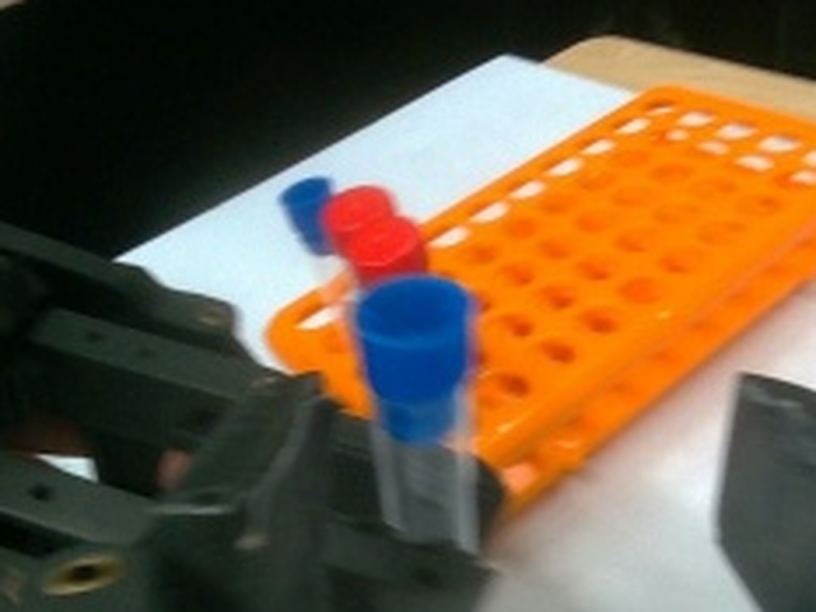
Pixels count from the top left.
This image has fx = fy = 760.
The blue-capped tube seen at (411, 316) appears at a camera distance of 9.9 centimetres.
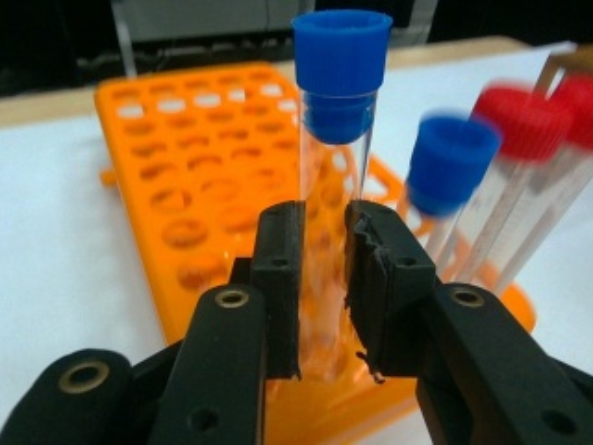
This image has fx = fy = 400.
The blue cap seen at (458, 141) appears at a camera distance of 8.3 centimetres.
